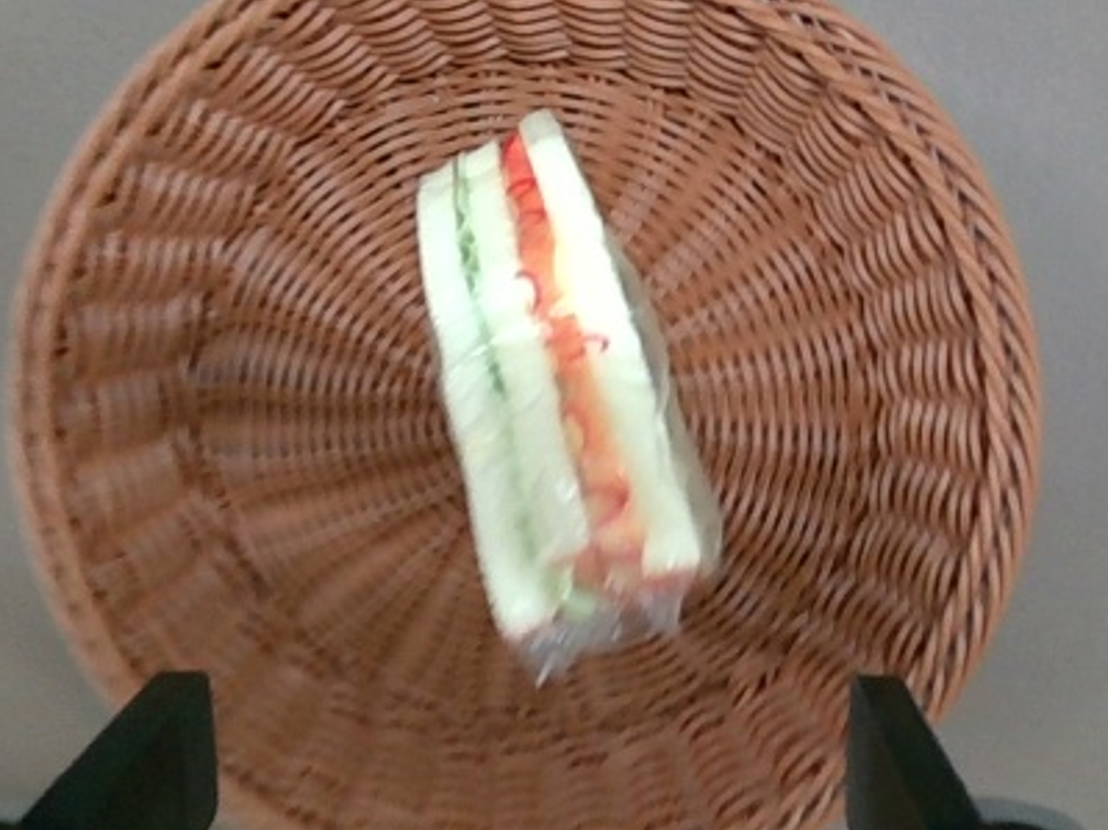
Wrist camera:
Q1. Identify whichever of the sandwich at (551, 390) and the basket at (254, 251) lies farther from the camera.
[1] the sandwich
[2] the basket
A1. [2] the basket

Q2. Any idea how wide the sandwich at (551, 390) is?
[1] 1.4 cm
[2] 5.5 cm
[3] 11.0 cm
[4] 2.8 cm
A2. [2] 5.5 cm

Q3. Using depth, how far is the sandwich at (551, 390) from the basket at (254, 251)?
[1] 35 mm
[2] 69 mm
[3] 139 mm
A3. [3] 139 mm

